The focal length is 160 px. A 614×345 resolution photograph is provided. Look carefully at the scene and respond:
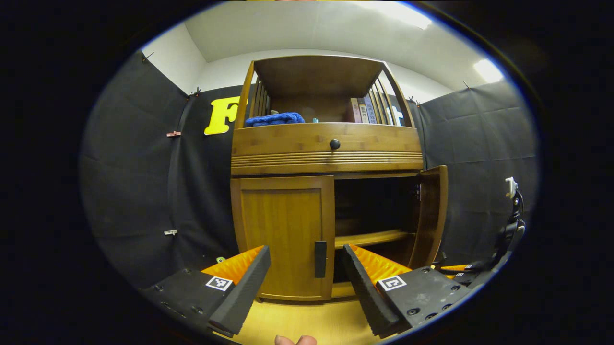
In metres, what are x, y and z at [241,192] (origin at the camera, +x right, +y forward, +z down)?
(-0.175, 0.384, 0.053)

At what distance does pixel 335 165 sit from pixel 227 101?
951 millimetres

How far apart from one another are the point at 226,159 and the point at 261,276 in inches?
33.64

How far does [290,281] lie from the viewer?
14.69 inches

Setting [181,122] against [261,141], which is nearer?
[261,141]

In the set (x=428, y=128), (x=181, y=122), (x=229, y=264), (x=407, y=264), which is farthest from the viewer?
(x=428, y=128)

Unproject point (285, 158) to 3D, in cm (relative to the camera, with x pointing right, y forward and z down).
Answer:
(-5.4, 38.9, -4.9)

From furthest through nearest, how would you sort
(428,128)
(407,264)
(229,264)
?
(428,128)
(407,264)
(229,264)

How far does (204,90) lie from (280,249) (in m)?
1.348

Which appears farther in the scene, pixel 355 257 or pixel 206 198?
pixel 206 198

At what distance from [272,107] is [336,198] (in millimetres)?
678

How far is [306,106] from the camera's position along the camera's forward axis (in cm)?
80.9

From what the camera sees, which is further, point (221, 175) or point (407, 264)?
point (221, 175)

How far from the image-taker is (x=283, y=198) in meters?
0.385

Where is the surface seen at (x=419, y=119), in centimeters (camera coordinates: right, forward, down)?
(96.8, 96.2, -54.0)

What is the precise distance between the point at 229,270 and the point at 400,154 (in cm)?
45.1

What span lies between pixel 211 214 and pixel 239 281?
91.7cm

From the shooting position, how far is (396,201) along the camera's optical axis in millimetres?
492

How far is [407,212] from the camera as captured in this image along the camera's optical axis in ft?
1.348

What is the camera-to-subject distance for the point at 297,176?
390 millimetres

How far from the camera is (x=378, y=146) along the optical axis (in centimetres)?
37.1

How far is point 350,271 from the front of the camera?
0.348ft

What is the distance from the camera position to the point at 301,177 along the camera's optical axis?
0.384 m
